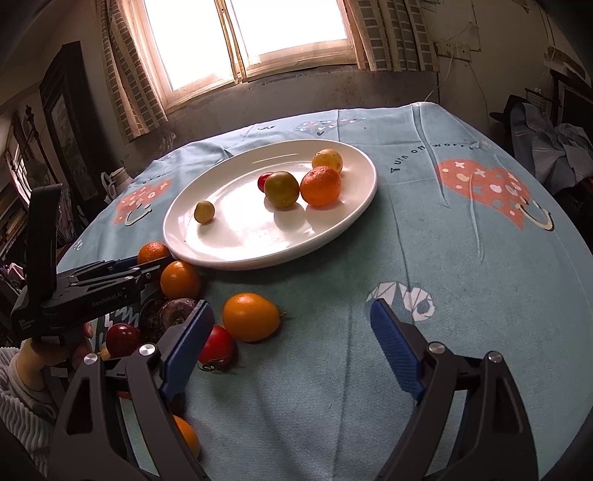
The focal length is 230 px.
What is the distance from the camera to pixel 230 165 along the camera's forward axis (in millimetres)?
342

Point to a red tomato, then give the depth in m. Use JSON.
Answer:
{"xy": [218, 347], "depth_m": 0.132}

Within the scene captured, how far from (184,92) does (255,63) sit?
1.438 feet

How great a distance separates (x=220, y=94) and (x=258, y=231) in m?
1.046

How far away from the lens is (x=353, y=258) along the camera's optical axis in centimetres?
18.4

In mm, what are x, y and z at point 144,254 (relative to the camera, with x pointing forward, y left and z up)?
(199, 154, -13)

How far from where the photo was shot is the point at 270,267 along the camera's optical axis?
7.84 inches

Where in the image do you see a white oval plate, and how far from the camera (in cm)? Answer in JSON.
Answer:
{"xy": [230, 252], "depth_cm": 22.0}

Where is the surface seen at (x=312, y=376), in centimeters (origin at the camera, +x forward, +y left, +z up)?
(12.3, -1.2, -8.3)

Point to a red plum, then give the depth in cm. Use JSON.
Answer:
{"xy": [122, 339], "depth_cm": 13.7}

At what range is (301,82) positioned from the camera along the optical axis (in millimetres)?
854

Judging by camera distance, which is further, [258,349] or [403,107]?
[403,107]

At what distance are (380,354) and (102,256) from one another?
16.16 inches

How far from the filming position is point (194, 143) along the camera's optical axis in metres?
0.638

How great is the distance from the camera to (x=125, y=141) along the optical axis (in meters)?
0.919

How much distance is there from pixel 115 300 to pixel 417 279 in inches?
8.70

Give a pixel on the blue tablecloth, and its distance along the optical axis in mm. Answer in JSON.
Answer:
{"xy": [426, 241], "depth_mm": 163}

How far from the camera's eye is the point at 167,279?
0.568ft

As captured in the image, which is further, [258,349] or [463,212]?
[463,212]

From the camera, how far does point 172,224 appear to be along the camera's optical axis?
24.9cm

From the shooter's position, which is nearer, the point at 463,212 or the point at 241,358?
the point at 241,358
